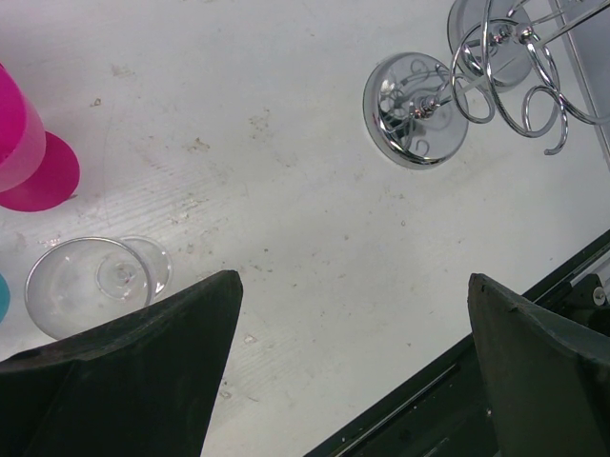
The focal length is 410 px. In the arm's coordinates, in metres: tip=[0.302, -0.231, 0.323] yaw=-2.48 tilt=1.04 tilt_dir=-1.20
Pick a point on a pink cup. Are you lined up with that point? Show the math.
Pink cup: pixel (23, 170)
Spot straight below the gripper: (232, 272)
Error right in the picture: about -0.146 m
Error up in the picture: about 0.064 m
Picture right, in the arm's axes = (cos(yaw), sin(yaw)) = (cos(-2.48), sin(-2.48)) = (-0.789, -0.614)
Picture up, in the arm's axes = (-sin(yaw), cos(yaw)) = (0.614, -0.789)
Move = error right * picture right + error up * picture up = -0.146 * (-0.789, -0.614) + 0.064 * (0.614, -0.789) = (0.154, 0.039) m
Goal = tip + move = (0.302, -0.231) + (0.154, 0.039) = (0.456, -0.192) m
Distance to move = sqrt(0.154^2 + 0.039^2) = 0.159 m
Lined up (within 0.02 m)? 0.159 >= 0.02, so no
